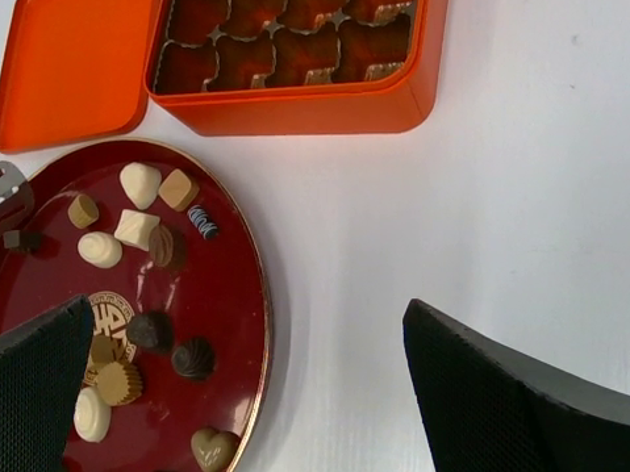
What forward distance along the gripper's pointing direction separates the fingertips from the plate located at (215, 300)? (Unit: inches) 4.5
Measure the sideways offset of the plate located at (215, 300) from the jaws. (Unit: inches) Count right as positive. -1.0
